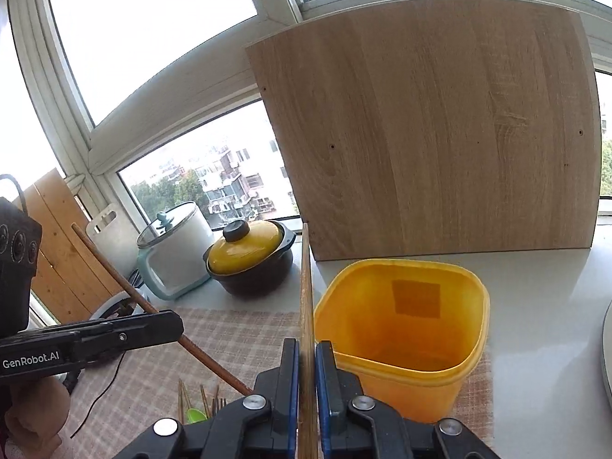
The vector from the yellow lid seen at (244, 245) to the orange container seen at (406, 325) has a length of 12 in.
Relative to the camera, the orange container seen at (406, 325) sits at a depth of 12 in.
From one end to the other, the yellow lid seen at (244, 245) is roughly 6 in.
